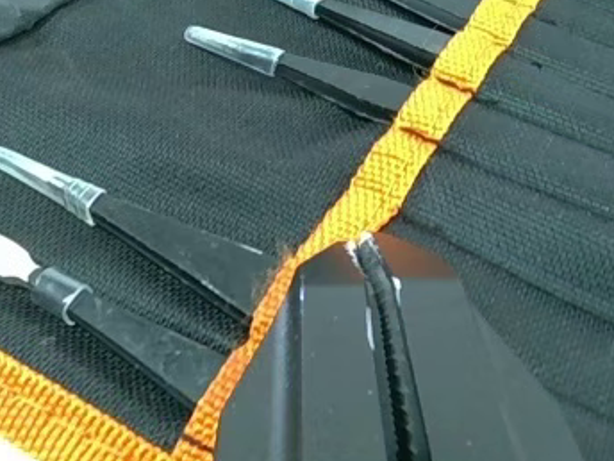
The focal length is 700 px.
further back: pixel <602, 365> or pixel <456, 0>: pixel <456, 0>
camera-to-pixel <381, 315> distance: 8 centimetres
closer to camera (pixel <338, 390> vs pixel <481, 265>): pixel <338, 390>
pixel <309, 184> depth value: 13 centimetres
